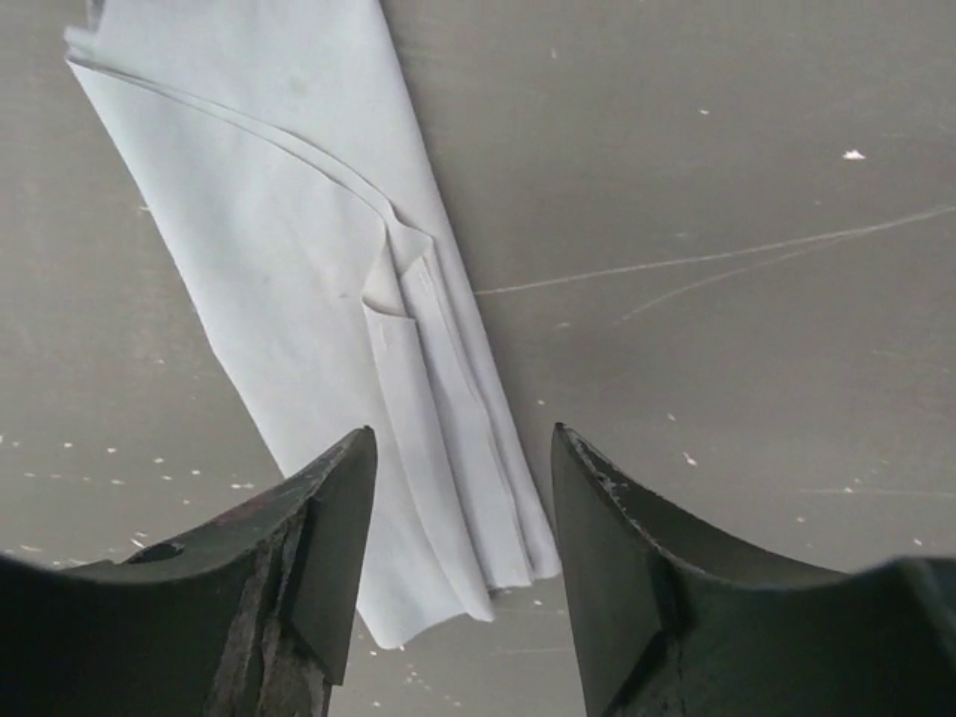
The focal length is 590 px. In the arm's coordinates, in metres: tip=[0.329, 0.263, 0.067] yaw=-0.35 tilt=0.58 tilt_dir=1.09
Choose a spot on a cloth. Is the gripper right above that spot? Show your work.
Cloth: at (260, 123)
Going straight down, the gripper lands at: (452, 380)
Gap right in the image ≈ -0.055 m
Gap up in the image ≈ 0.079 m
Image right, in the arm's axes = (cos(yaw), sin(yaw)) = (cos(-0.35), sin(-0.35)) = (0.939, -0.343)
Image up, in the arm's axes = (-sin(yaw), cos(yaw)) = (0.343, 0.939)
Move = gap right × image right + gap up × image up = -0.055 × (0.939, -0.343) + 0.079 × (0.343, 0.939) = (-0.025, 0.093) m
New position = tip + move = (0.329, 0.263) + (-0.025, 0.093) = (0.304, 0.356) m
Distance to move = √((-0.025)² + 0.093²) = 0.096 m
Lined up (within 0.02 m)? 0.096 ≥ 0.02, so no
